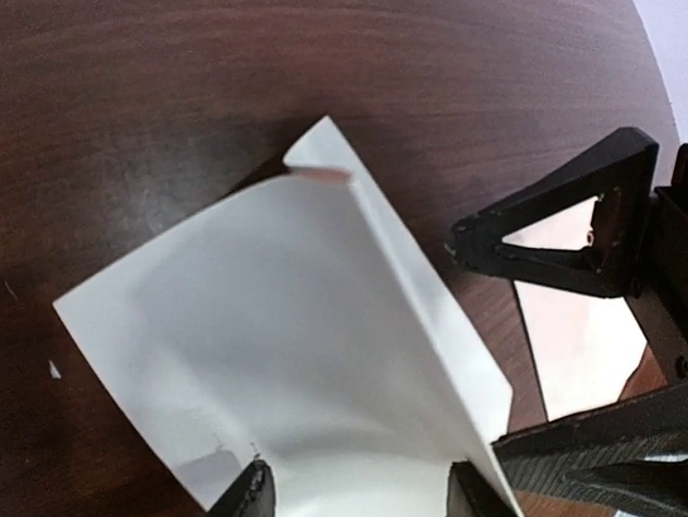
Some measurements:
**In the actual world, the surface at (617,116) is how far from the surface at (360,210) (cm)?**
30.6 centimetres

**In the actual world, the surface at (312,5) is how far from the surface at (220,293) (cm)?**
10.4 centimetres

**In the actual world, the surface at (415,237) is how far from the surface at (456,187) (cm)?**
3.2 centimetres

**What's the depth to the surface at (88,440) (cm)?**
8.6 centimetres

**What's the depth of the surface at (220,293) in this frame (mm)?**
108 millimetres

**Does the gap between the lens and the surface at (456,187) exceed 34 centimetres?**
no

